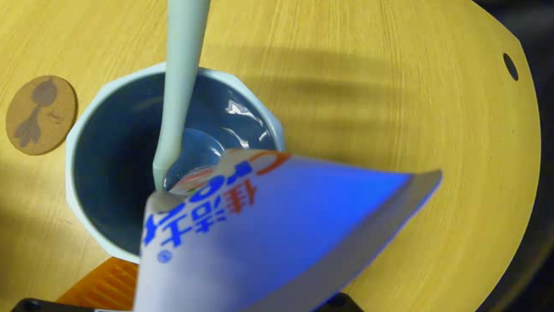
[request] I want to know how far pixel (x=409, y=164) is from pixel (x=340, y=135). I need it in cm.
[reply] 8 cm.
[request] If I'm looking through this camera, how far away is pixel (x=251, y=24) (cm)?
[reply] 23 cm.
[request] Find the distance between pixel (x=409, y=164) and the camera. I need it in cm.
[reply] 24 cm.
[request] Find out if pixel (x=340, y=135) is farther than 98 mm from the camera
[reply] Yes.
